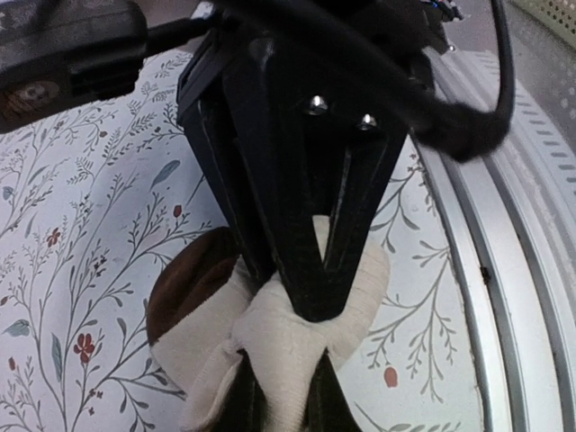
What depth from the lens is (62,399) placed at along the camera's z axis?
0.11 m

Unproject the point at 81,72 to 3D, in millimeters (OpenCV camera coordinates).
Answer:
(-46, -32, 54)

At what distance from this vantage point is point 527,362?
0.307 ft

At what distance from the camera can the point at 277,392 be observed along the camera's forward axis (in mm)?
68

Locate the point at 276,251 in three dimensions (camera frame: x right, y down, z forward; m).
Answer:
(-0.002, 0.011, 0.084)

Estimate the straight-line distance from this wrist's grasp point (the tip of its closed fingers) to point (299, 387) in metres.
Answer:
0.03

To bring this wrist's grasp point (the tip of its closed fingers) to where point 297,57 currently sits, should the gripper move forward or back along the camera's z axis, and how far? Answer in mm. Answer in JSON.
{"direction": "back", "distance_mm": 25}

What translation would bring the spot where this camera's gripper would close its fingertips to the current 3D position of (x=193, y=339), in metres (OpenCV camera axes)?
(-0.033, -0.006, 0.007)

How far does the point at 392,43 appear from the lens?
0.08 meters

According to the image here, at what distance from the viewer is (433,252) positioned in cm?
13.2

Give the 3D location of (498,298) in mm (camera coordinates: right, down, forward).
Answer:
(97, 40, 114)

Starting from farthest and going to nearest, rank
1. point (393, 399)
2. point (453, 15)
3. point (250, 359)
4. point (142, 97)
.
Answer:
point (453, 15) → point (142, 97) → point (393, 399) → point (250, 359)

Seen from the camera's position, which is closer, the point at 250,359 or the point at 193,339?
the point at 250,359

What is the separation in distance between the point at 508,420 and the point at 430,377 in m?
0.04

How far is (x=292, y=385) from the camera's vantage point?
0.07m

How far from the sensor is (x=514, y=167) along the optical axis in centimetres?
15.0

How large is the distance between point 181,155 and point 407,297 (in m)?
0.16

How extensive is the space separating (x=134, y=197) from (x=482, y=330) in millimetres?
202

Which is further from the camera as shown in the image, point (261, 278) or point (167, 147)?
point (167, 147)

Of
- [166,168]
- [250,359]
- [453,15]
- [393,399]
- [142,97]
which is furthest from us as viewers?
[453,15]

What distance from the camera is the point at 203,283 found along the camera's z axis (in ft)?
0.36

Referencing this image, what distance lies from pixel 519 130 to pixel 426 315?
6.05 inches

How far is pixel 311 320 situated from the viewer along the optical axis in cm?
8.7

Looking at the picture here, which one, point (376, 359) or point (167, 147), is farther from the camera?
point (167, 147)

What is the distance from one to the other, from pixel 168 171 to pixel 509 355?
0.692ft

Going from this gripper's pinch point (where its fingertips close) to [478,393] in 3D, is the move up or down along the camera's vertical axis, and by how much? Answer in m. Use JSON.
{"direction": "down", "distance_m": 0.022}
